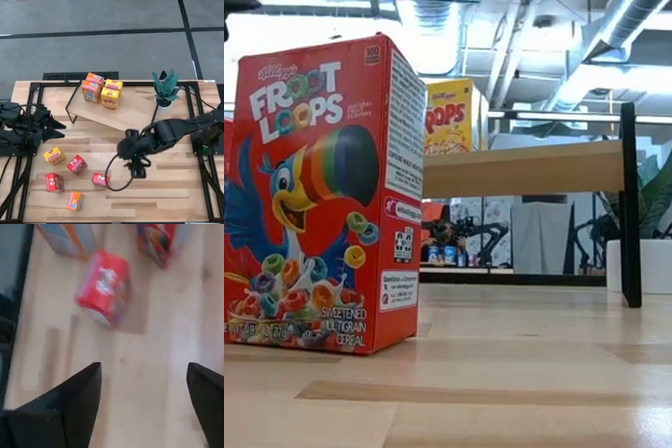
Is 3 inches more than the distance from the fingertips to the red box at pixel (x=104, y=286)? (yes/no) no
